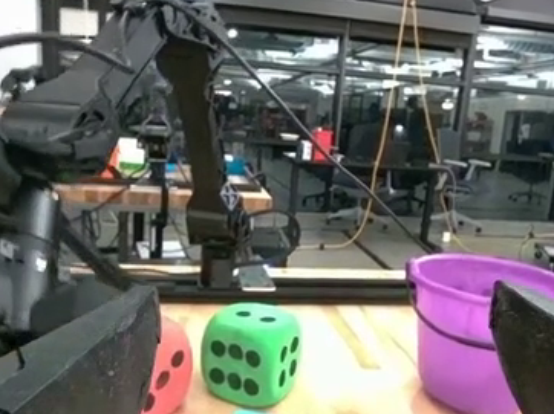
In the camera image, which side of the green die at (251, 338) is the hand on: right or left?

Right

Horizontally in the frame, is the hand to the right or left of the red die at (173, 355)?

Right

